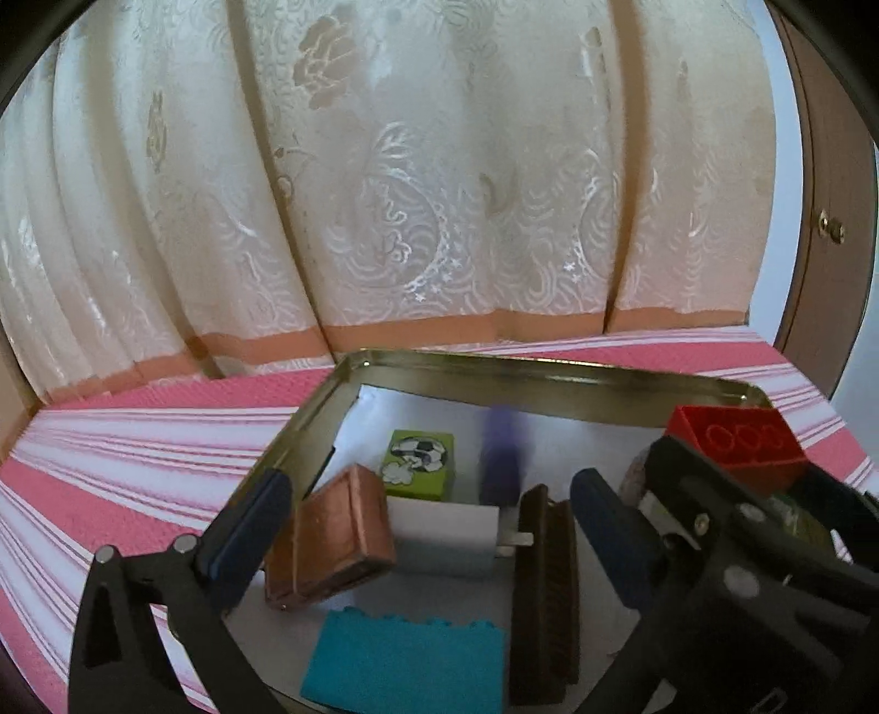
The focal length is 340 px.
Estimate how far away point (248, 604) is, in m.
0.119
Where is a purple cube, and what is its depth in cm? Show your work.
Position in the image: (503, 456)
Endpoints: (480, 455), (526, 459)
Size in the image = √((526 − 480)² + (459 − 455)²) = 46 px
Real size ≈ 2.7 cm
Distance = focal length × real size / size in the image = 340 × 2.7 / 46 = 20.0 cm
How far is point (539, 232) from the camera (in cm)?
25.2
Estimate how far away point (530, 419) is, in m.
0.210
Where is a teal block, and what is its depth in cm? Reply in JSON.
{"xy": [406, 659], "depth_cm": 8.0}
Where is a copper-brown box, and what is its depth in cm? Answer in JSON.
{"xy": [335, 543], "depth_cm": 10.5}
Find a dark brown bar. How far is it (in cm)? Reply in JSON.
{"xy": [543, 598], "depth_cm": 10.9}
